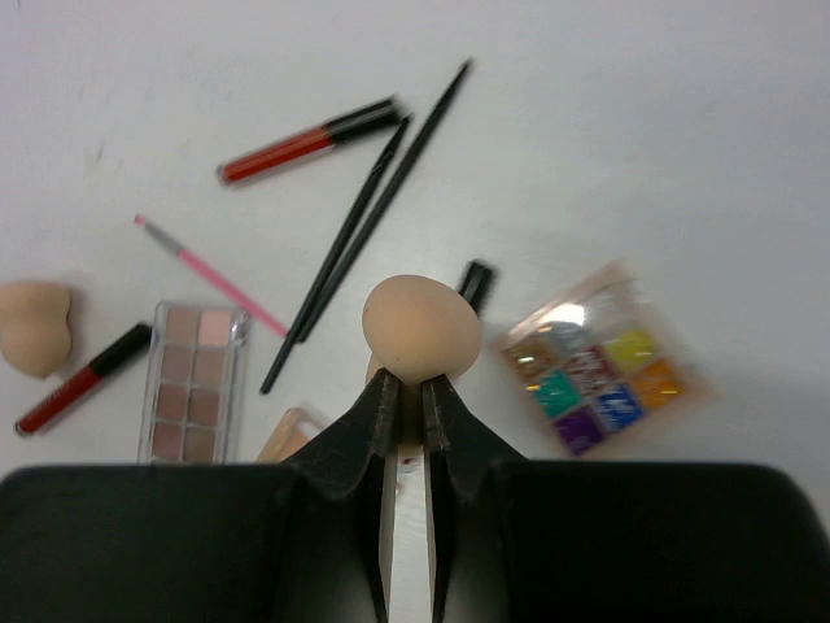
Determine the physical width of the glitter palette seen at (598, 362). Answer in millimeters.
Roughly 68 millimeters

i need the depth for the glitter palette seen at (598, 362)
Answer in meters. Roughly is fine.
Roughly 0.23 meters

